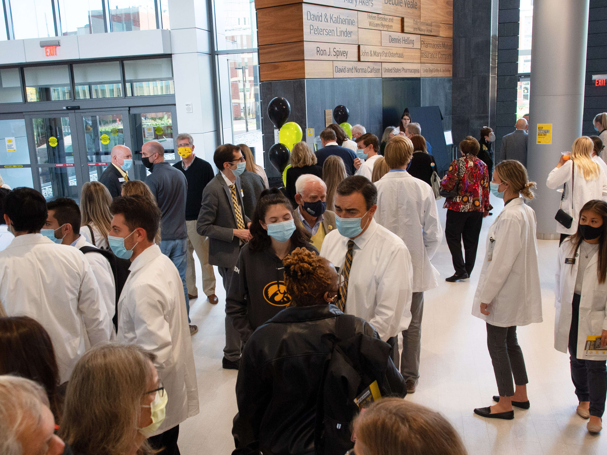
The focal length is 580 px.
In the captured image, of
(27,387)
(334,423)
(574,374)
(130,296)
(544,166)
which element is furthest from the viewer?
(544,166)

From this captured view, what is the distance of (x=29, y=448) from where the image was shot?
1078 mm

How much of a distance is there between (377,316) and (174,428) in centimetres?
111

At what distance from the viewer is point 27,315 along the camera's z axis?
231cm

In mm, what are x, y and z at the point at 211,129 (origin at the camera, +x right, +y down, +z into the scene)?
(-1824, -1917, 11577)

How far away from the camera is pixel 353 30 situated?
34.3 ft

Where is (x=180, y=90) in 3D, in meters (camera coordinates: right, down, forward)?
(-2.35, -2.60, 11.16)

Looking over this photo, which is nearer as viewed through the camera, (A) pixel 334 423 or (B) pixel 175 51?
(A) pixel 334 423

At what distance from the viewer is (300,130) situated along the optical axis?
845cm

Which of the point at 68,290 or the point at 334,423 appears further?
the point at 68,290

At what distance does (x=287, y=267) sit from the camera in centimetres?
210

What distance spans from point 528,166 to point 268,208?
6.20 m

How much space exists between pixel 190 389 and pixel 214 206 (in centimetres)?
235

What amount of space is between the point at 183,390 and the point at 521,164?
2629 mm

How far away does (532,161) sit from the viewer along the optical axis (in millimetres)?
8155

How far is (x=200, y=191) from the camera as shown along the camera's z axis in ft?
19.8

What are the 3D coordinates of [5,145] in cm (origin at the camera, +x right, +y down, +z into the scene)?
(-638, -175, 1237)

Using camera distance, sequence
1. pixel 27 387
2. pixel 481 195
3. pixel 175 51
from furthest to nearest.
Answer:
1. pixel 175 51
2. pixel 481 195
3. pixel 27 387

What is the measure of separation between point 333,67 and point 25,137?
686 cm

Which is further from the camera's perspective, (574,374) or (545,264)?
(545,264)

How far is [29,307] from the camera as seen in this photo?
108 inches

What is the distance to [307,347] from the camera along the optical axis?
2.02m

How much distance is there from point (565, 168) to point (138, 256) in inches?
210
